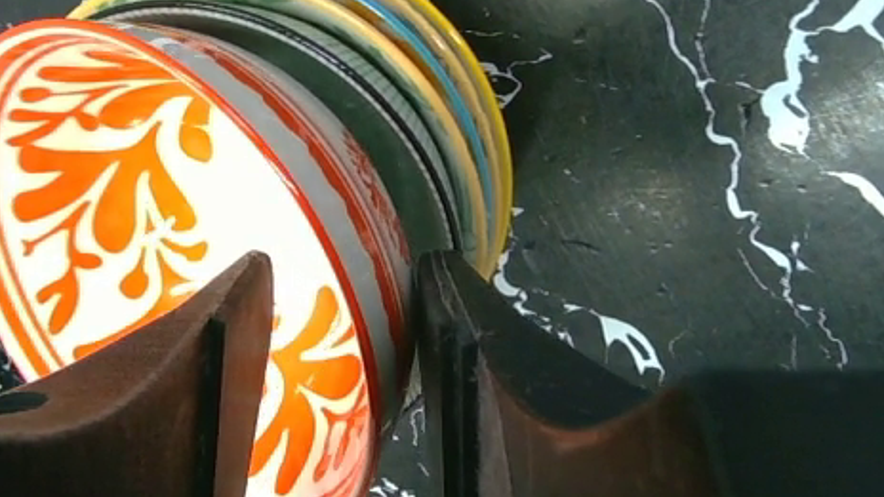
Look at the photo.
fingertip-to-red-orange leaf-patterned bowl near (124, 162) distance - 7.3 centimetres.
